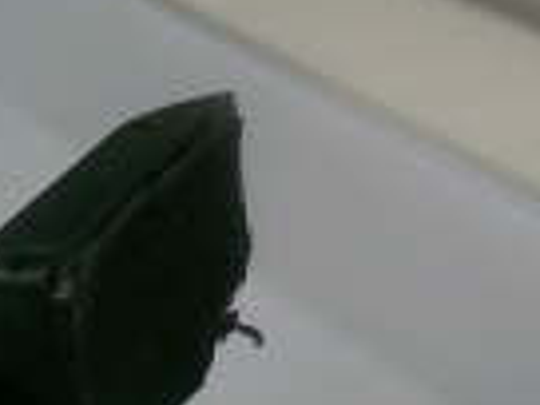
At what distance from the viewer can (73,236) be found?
0.07 meters

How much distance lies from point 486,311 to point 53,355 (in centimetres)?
23.7

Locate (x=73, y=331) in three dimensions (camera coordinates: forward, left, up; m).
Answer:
(0.069, 0.013, -0.009)

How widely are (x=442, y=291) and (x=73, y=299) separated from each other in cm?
24.1

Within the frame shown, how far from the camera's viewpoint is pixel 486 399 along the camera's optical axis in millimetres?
265

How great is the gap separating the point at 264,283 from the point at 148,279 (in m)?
0.24

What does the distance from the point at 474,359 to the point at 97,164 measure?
216 millimetres

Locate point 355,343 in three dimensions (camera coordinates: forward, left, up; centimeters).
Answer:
(28.9, -2.9, -4.6)

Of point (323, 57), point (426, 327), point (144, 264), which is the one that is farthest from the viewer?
point (323, 57)

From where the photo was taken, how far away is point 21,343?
2.75 inches

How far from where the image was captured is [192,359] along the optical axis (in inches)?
3.36

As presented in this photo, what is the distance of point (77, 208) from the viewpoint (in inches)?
2.97

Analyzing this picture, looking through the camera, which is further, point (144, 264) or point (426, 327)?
point (426, 327)

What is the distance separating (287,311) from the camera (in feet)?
0.99

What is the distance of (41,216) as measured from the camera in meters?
0.08

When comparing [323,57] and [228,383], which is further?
[323,57]

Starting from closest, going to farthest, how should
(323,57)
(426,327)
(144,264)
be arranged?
(144,264)
(426,327)
(323,57)

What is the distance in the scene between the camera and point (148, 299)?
3.07 inches

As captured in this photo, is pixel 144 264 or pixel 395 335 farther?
pixel 395 335

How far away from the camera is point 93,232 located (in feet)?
0.24

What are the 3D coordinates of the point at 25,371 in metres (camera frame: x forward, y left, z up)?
(0.071, 0.017, -0.012)

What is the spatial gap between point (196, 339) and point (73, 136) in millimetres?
309

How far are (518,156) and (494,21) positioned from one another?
8.7 cm
